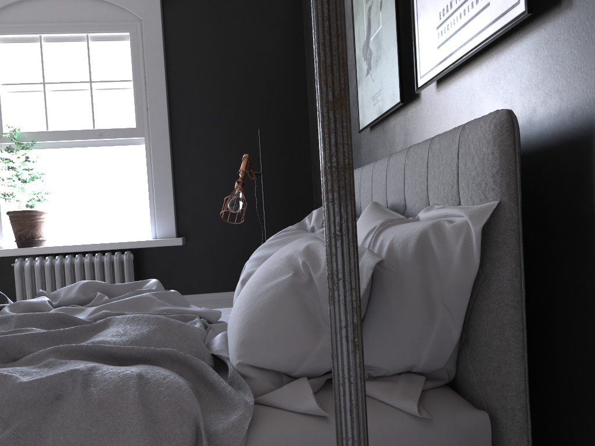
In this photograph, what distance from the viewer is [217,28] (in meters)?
5.13

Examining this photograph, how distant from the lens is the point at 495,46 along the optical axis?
58.7 inches

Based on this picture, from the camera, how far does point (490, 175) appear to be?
4.09 feet

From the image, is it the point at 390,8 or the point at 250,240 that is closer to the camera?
the point at 390,8

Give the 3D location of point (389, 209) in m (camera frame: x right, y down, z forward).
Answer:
(0.33, -0.09, 1.86)

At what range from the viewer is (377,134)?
9.12ft

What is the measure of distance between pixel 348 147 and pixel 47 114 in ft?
16.8

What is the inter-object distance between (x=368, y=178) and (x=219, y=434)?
149cm

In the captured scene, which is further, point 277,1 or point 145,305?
point 277,1

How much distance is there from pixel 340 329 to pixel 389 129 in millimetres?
2168

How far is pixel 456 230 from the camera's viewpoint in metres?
1.30

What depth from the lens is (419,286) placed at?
137 cm

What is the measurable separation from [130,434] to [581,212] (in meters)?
1.12

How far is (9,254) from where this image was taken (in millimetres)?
4703

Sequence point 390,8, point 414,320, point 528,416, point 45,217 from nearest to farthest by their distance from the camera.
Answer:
point 528,416 → point 414,320 → point 390,8 → point 45,217

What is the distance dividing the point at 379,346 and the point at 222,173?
401 centimetres

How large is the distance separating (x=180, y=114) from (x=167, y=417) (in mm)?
4334

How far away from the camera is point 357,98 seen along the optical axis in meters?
2.95

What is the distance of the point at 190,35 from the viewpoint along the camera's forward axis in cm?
511

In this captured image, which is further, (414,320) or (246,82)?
(246,82)

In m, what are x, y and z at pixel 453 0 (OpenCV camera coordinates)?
(0.49, -0.74, 1.63)

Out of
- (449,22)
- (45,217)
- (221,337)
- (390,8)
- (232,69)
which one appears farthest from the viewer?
(232,69)

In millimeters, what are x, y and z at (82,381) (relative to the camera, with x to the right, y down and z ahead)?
(-530, 366, 1268)
